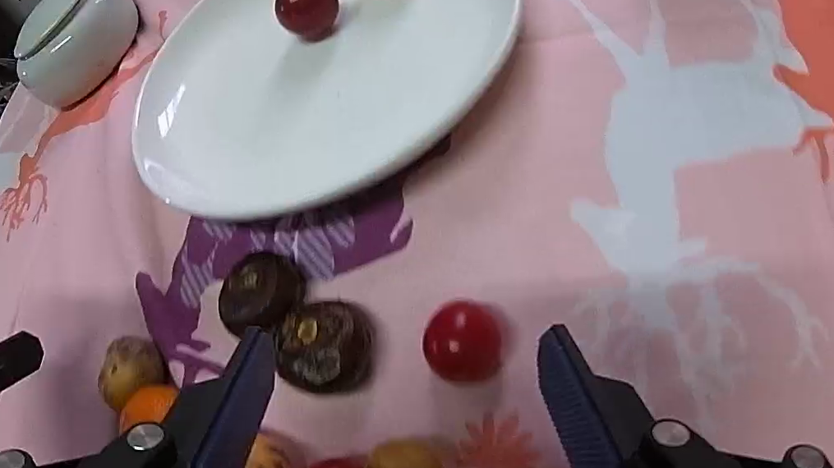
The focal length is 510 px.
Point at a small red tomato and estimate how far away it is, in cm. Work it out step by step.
Location: (463, 341)
Endpoints: (462, 384), (466, 301)
Apparent span = √((466 − 462)² + (384 − 301)²) = 83 px
Actual span ≈ 3.1 cm
Distance = focal length × actual span ÷ apparent span = 510 × 3.1 ÷ 83 = 19.0 cm
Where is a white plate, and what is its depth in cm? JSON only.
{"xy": [252, 156], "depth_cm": 28.1}
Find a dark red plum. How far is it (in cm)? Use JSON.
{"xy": [307, 8], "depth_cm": 30.0}
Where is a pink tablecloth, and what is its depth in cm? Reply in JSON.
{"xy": [745, 328], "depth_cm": 16.0}
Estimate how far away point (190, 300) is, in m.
0.251
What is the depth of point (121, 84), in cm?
38.0
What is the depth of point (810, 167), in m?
0.173
